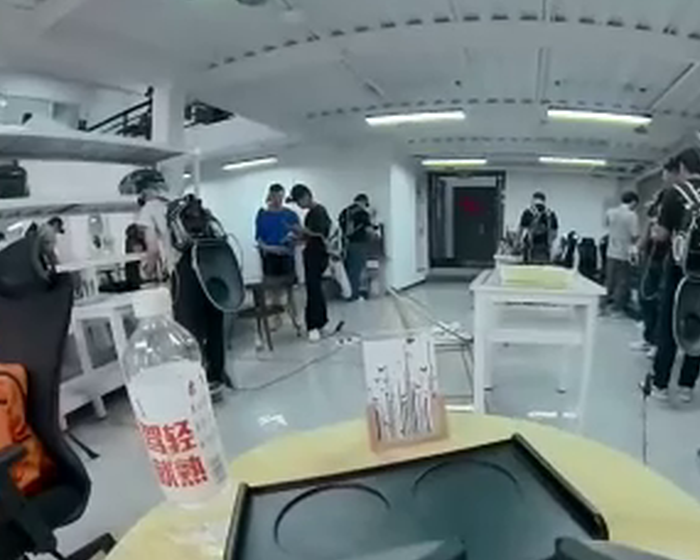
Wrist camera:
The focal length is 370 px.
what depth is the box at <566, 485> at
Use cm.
Looks like 20.4 cm.
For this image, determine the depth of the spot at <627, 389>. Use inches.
74.3 in or so.
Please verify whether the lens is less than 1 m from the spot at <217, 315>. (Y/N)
N.
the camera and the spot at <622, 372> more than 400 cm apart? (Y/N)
N.
